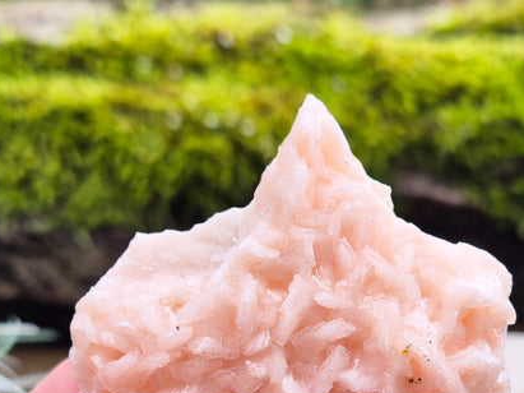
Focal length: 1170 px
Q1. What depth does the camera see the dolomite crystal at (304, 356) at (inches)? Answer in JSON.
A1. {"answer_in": 7.3}

